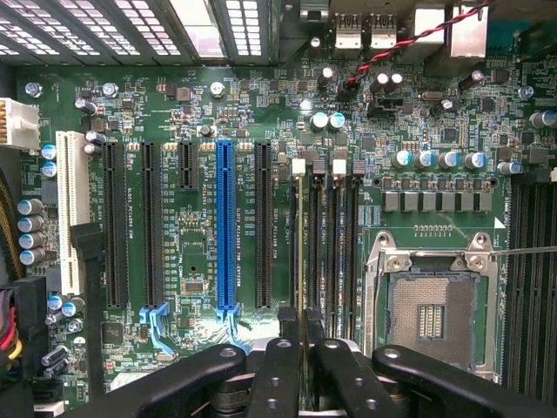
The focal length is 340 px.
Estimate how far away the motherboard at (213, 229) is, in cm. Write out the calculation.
Real size ≈ 26.6 cm
Edge pixels: (40, 238), (509, 214)
Size in the image = √((509 - 40)² + (238 - 214)²) = 470 px
Distance from the camera = focal length · real size / size in the image = 340 · 26.6 / 470 = 19.2 cm
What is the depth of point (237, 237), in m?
0.193
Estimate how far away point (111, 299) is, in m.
0.186
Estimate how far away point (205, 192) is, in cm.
19.1
